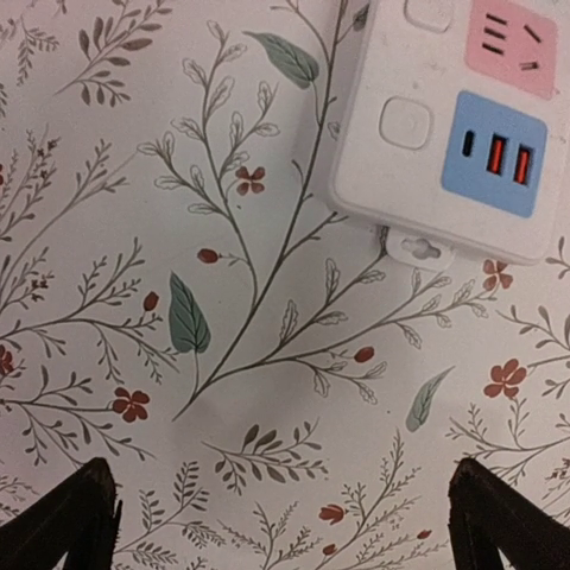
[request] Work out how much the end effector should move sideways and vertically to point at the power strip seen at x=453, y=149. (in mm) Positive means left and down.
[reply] (-52, -76)
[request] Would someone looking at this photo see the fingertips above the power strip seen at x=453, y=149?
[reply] no
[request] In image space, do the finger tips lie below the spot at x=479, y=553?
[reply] no
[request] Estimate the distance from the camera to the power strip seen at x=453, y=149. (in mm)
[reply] 112
